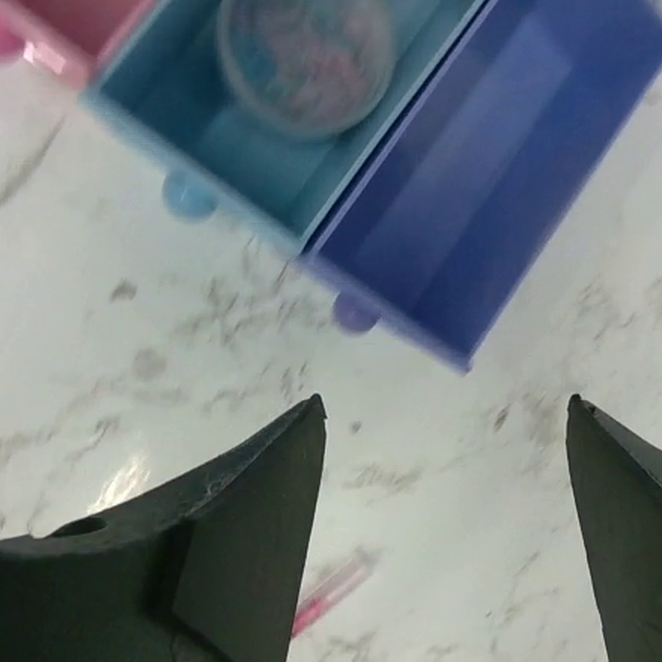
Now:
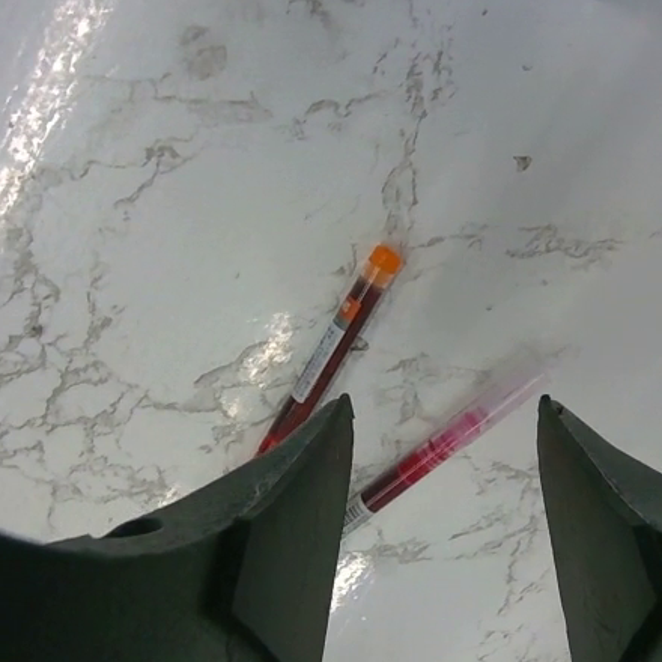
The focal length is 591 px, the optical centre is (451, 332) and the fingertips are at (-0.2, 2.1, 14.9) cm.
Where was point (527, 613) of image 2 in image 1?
out of view
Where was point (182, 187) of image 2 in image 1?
[119, 447]
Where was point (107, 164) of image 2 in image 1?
[67, 434]
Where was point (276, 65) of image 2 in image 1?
[197, 372]
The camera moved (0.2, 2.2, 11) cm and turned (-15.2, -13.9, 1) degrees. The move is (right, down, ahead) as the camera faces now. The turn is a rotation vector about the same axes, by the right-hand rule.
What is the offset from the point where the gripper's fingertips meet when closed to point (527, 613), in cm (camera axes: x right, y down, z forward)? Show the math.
Match in image 1: out of view, so can't triangulate
Estimated depth ≈ 26.9 cm
Right of the camera = (x - centre x) · depth / focal length = (527 - 451) · 26.9 / 591 = 3.5 cm
Down from the camera = (y - centre y) · depth / focal length = (613 - 332) · 26.9 / 591 = 12.8 cm
Offset = (right, down, depth) - fingertips = (3.5, 12.8, 26.9) - (-0.2, 2.1, 14.9) = (3.7, 10.7, 12.0) cm
Between the fingers? no
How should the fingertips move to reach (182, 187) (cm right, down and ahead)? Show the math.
Match in image 1: (119, 447)
Lens distortion: small
Corrected for the turn = (119, 447) rotated by (15.2, 13.9, -1) degrees = (292, 289)
Disparity in x = 292 - 182 = 110 px
Pixels from centre = 292 - 451 = -159 px
Depth = (focal length · move right - pixels from centre · move ahead) / disparity = (591 · 0.2 - (-159) · 11) / 110 = (118.2 - (-1749)) / 110 = 1867.2 / 110 = 17.0 cm
Right of the camera = (x - centre x) · depth / focal length = (182 - 451) · 17.0 / 591 = -7.7 cm
Down from the camera = (y - centre y) · depth / focal length = (187 - 332) · 17.0 / 591 = -4.2 cm
Offset = (right, down, depth) - fingertips = (-7.7, -4.2, 17.0) - (-0.2, 2.1, 14.9) = (-7.5, -6.3, 2.1) cm
Between the fingers? no
